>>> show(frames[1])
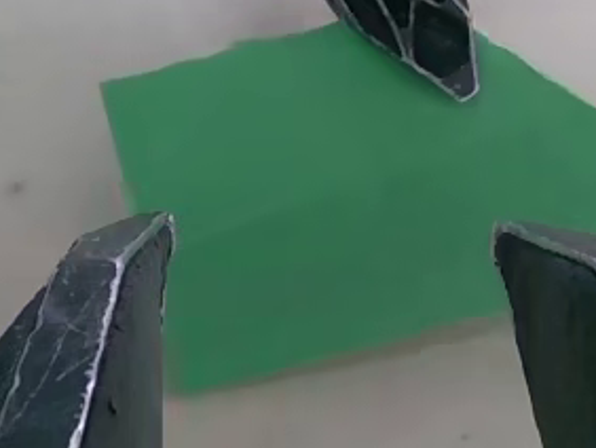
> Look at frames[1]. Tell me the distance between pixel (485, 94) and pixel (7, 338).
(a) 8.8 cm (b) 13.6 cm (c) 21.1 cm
b
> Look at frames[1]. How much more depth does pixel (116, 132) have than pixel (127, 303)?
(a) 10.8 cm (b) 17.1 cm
a
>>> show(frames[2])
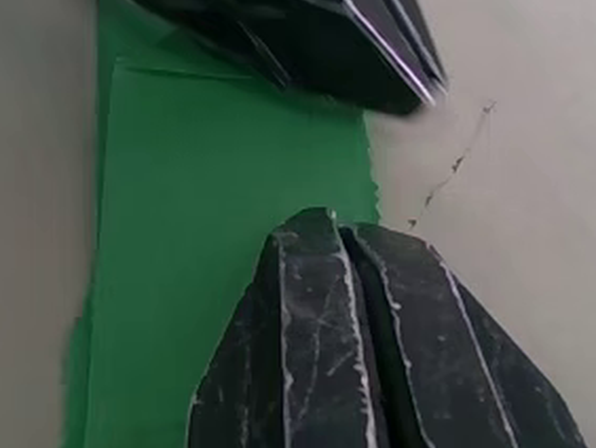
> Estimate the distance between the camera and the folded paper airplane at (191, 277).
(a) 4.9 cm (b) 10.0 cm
b
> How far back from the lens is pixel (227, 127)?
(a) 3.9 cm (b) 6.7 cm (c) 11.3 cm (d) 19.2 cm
c
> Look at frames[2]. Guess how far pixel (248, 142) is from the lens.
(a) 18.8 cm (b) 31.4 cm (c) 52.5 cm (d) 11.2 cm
d
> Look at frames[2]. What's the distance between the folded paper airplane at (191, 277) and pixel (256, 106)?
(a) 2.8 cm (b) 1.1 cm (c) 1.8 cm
a
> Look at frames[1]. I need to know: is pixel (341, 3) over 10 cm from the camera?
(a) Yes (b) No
a
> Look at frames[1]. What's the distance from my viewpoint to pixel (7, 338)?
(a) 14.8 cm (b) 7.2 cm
b
